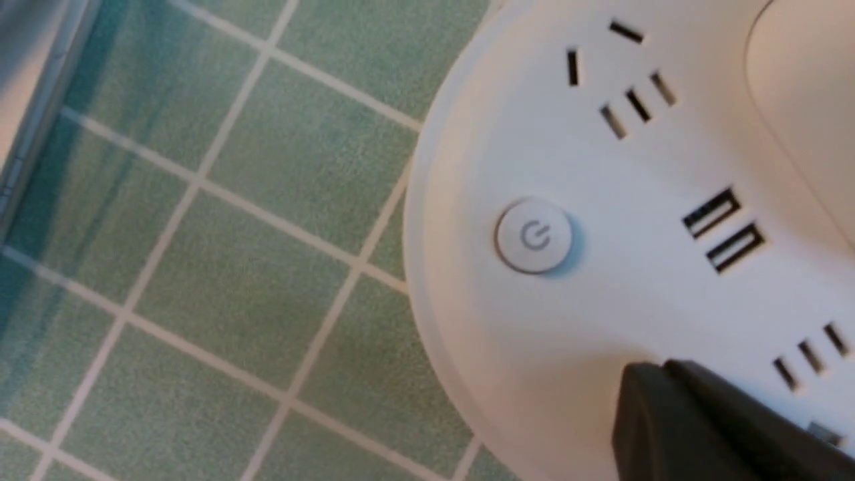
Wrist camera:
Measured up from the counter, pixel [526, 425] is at 1 inch.
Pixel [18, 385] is 0 inches above the counter.
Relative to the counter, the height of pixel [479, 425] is 1 inch.
